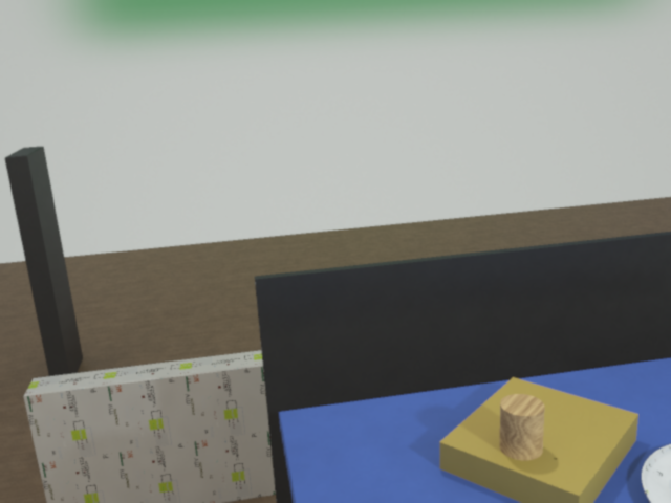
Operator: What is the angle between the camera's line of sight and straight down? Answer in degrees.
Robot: 72°
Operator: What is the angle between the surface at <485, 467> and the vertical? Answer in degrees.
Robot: 0°
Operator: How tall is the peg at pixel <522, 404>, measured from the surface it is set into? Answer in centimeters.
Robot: 6.4 centimetres
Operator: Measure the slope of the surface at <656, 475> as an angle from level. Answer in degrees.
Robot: 24°
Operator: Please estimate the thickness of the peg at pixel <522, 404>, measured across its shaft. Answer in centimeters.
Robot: 5.4 centimetres
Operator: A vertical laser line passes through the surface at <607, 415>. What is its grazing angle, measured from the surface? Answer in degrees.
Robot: 90°
